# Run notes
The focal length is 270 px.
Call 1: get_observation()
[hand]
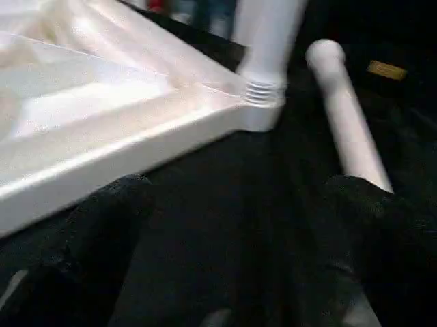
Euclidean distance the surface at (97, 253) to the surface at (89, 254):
0.3 cm
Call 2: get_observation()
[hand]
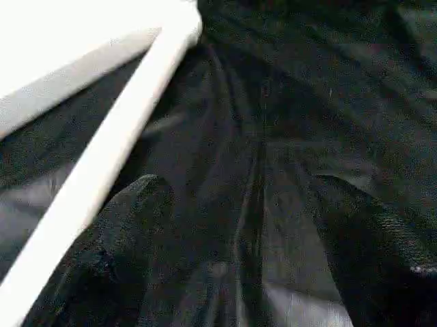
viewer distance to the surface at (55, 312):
5.3 cm
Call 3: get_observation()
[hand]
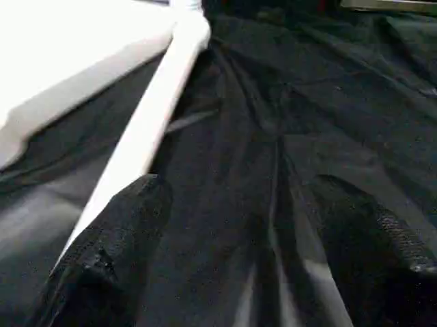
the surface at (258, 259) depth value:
16.6 cm
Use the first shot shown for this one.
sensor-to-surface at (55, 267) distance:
5.7 cm
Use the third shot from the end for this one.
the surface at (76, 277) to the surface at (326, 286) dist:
17.9 cm
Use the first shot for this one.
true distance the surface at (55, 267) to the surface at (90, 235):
1.1 cm
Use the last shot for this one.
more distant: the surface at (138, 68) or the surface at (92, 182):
the surface at (138, 68)
